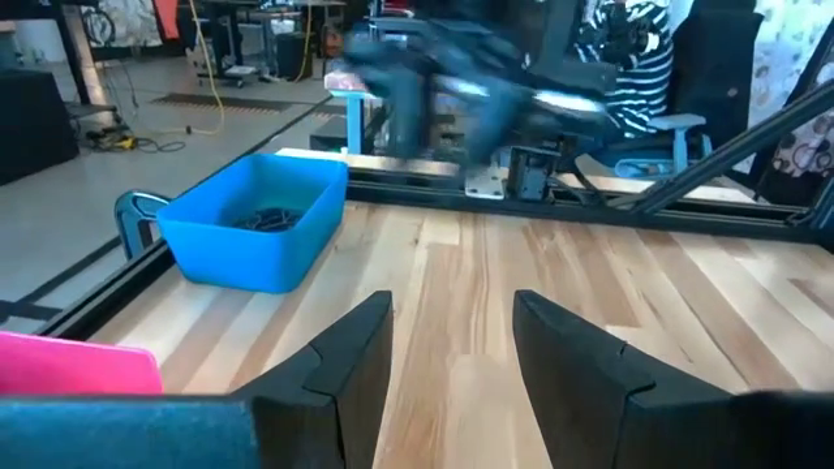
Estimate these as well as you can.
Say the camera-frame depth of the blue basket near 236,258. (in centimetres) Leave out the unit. 35.9
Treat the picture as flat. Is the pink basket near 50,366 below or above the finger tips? below
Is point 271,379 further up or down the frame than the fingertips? down
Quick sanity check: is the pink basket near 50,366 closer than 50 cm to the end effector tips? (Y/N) Y
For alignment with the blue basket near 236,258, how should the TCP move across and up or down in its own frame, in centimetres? left 16.7, down 8.4
